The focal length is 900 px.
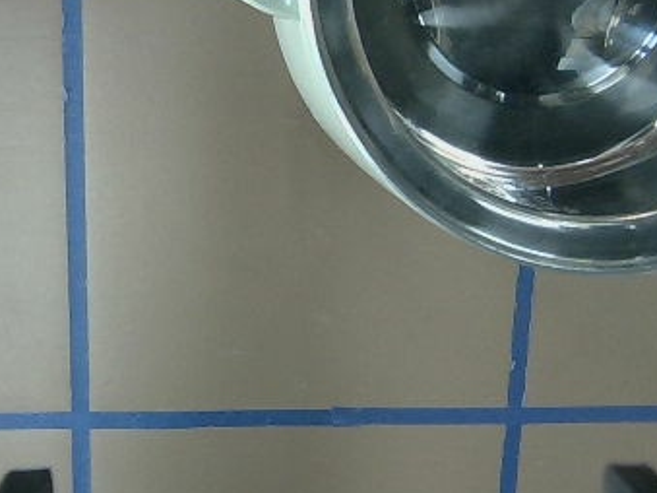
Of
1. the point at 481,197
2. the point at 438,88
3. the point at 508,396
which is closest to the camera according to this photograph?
the point at 481,197

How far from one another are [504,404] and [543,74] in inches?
7.54

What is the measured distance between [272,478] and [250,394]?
5.2 cm

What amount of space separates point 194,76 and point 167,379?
164mm

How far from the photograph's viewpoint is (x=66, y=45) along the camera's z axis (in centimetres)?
42.9

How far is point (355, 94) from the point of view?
12.58 inches

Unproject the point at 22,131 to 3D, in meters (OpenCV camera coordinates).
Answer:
(-0.154, -0.058, 0.438)

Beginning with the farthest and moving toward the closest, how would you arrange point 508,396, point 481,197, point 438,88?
point 508,396 → point 438,88 → point 481,197

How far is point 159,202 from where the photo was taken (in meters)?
0.46

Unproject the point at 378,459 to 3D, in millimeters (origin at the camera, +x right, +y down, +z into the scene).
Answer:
(27, 117, 517)

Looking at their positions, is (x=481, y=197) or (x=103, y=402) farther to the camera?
(x=103, y=402)

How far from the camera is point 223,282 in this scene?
475mm

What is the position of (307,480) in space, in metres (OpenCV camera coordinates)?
(-0.013, 0.130, 0.515)

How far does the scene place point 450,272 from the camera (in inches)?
19.22

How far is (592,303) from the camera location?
0.50m

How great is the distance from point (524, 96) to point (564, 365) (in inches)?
6.57

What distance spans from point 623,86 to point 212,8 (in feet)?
0.65

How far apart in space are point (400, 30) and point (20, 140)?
19.7cm

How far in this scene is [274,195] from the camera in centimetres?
46.4

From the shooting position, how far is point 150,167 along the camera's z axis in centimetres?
45.2

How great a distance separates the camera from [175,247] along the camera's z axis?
46.6cm

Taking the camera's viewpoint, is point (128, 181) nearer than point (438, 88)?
No

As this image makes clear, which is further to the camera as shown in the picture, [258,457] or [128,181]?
[258,457]
